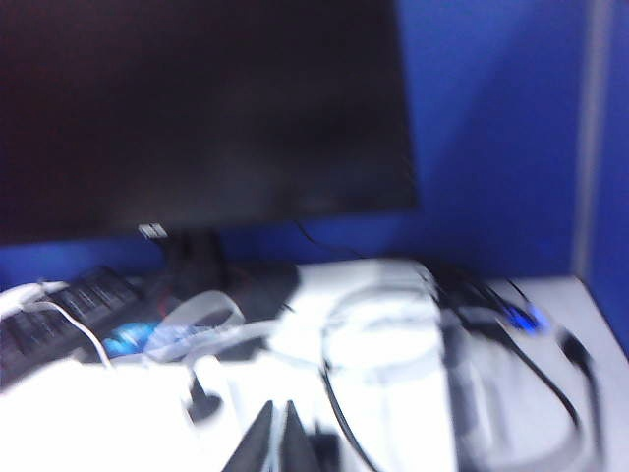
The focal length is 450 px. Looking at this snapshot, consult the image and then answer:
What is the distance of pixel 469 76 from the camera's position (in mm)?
530

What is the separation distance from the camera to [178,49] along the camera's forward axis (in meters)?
0.425

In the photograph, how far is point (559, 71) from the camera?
0.514 metres

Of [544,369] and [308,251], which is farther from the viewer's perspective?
[308,251]

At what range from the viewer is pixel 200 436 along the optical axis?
426mm

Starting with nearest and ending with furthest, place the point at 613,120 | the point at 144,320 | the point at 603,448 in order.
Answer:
the point at 603,448 < the point at 613,120 < the point at 144,320

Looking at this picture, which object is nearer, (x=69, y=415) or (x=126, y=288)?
(x=69, y=415)

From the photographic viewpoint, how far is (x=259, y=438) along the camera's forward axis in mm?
79

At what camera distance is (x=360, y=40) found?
0.397 m

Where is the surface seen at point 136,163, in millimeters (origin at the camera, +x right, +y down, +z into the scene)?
(-201, -77, 490)

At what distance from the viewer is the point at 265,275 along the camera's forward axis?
659 millimetres

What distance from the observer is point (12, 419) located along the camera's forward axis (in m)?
0.505

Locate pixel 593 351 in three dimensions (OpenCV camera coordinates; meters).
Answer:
(0.312, 0.134, 0.514)

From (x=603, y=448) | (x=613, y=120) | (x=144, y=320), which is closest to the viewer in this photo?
(x=603, y=448)

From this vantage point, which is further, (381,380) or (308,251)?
(308,251)

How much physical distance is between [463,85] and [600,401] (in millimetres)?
375

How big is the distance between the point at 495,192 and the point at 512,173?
3.1 cm

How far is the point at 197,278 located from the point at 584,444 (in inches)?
18.23

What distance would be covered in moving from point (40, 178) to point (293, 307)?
0.338 metres

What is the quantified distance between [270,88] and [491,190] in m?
0.328

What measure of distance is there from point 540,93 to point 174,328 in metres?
0.535

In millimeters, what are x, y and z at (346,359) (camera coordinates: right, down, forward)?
(29, 137, 491)

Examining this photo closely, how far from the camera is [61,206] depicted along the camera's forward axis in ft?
1.752
